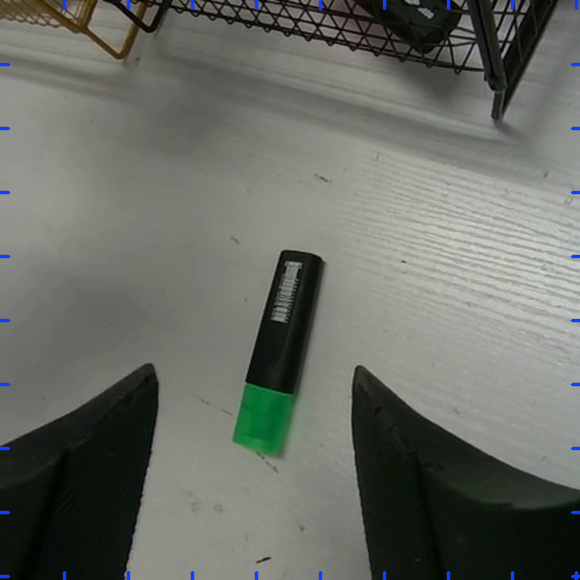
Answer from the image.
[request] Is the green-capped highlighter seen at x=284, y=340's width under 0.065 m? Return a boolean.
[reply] true
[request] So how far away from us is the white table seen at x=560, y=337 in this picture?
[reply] Depth: 0.236 m.
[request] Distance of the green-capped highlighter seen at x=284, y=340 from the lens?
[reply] 0.283 m.
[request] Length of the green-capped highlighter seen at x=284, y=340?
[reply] close to 0.105 m
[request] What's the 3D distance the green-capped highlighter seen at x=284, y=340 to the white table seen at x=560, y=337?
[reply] Close to 0.127 m.
